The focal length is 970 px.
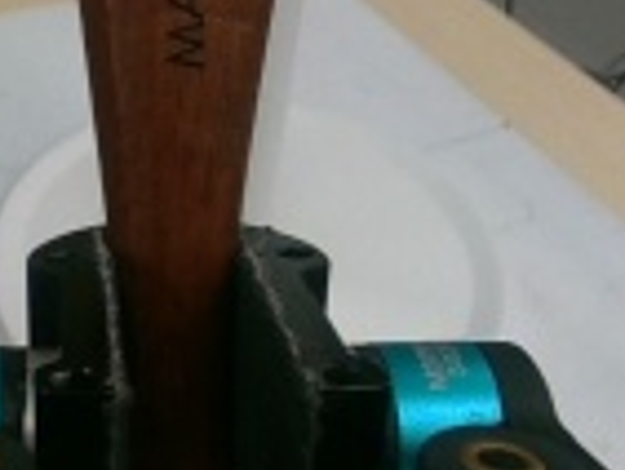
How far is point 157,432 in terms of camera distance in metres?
0.097

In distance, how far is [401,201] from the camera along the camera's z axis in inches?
16.88

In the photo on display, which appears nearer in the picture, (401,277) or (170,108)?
(170,108)

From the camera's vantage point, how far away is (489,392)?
0.276ft

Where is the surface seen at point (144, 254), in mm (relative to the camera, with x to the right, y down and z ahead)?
(-17, 2, 94)

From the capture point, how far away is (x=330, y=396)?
0.076 metres

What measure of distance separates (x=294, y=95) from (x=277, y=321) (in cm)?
42.1

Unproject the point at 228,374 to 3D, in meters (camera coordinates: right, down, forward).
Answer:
(-0.009, 0.014, 0.100)

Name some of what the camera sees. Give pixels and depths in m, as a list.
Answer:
- spoon (175, 77): 0.090 m

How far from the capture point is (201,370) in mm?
99

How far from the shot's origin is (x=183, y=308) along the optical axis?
97mm

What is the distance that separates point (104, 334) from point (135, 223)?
0.050 ft

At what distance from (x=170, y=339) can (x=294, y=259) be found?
0.015 meters

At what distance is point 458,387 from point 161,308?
3.0 centimetres

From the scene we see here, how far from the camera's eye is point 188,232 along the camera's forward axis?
95 millimetres

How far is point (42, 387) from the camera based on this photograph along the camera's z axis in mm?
73
